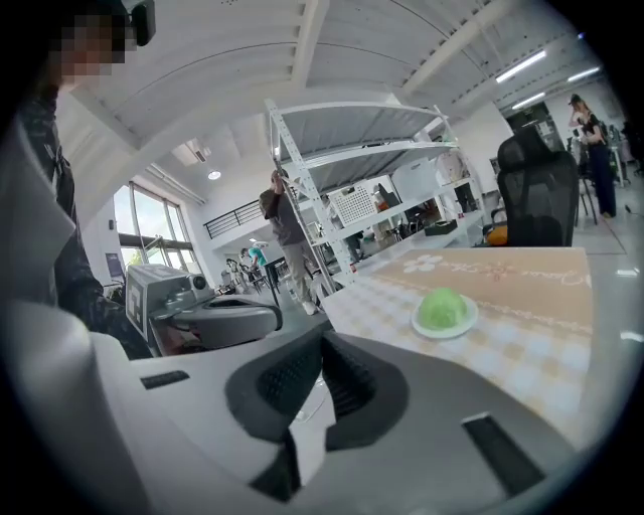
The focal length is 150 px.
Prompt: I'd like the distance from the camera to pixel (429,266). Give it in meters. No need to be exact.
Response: 0.53m

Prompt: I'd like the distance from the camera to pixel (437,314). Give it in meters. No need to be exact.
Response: 0.26m

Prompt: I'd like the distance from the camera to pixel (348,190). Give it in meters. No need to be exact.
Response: 0.83m

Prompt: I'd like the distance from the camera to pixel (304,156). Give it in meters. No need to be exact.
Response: 1.32m

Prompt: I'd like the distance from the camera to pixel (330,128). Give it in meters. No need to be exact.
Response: 1.04m

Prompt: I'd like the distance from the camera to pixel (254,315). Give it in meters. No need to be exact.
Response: 0.12m

